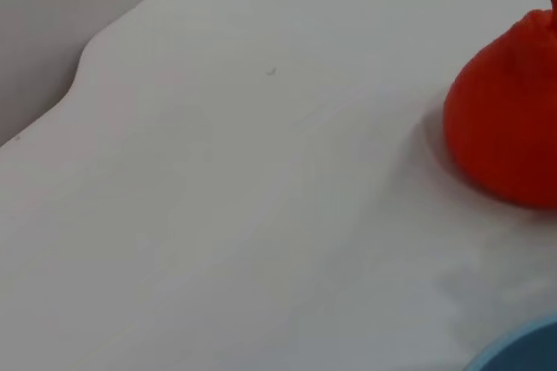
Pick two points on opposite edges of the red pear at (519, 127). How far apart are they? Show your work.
Physical size ~ 8.0 cm
Edge pixels: (519, 21), (519, 205)
Size in the image = 205 - 21 = 184 px
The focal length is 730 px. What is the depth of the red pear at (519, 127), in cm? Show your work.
Distance from the camera = focal length * physical size / size in the image = 730 * 8.0 / 184 = 31.7 cm
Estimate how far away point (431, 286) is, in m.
0.307
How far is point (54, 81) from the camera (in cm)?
41.1
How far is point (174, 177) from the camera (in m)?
0.350
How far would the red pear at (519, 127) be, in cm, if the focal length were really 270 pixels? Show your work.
Distance from the camera = focal length * physical size / size in the image = 270 * 8.0 / 184 = 11.7 cm
